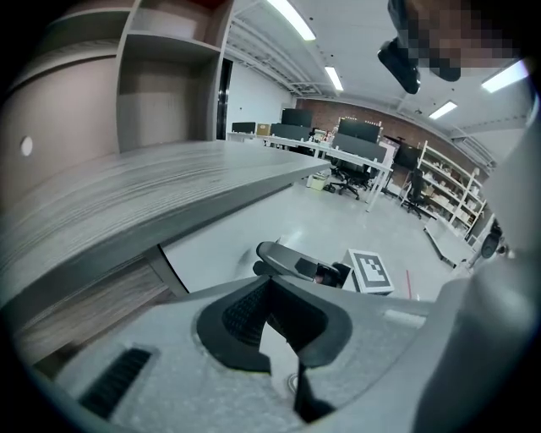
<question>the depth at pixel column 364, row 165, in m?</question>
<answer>around 2.26 m</answer>
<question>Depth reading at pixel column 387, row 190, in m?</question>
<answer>around 3.40 m</answer>
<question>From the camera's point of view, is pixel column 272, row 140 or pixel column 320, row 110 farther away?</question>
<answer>pixel column 320, row 110</answer>
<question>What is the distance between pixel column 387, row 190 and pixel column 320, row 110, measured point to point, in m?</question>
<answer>around 3.80 m</answer>
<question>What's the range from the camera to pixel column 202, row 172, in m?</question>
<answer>around 0.08 m</answer>
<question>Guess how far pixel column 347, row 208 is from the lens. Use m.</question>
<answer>around 1.94 m</answer>
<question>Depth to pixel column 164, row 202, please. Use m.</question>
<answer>around 0.04 m</answer>
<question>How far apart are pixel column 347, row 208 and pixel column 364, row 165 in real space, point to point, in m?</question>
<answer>around 1.21 m</answer>
